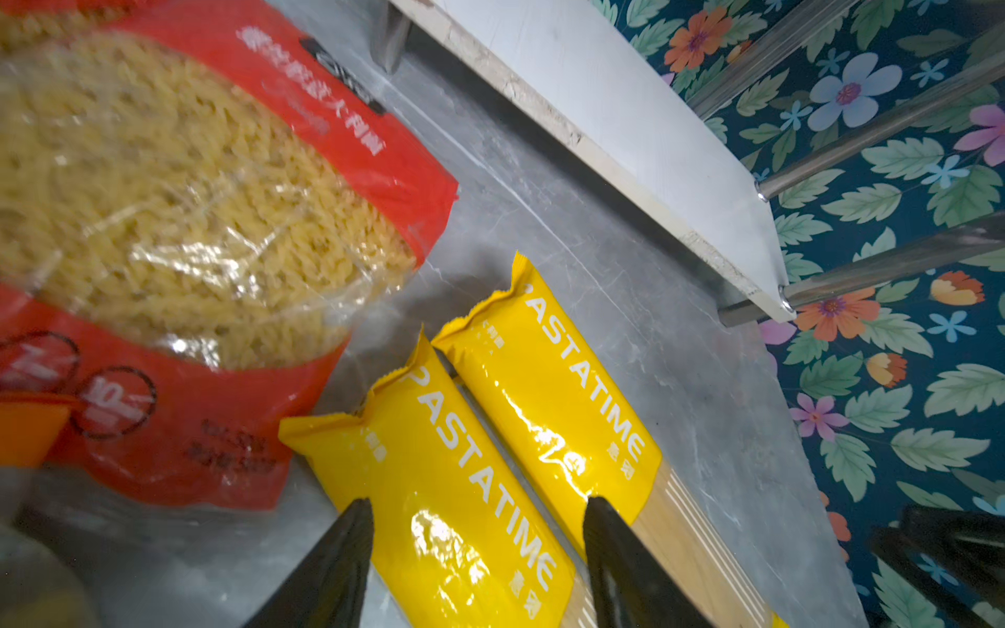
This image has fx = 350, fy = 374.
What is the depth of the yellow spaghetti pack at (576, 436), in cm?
19.3
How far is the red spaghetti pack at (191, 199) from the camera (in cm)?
14.8
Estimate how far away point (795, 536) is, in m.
0.373
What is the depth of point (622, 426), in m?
0.218
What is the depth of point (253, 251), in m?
0.150
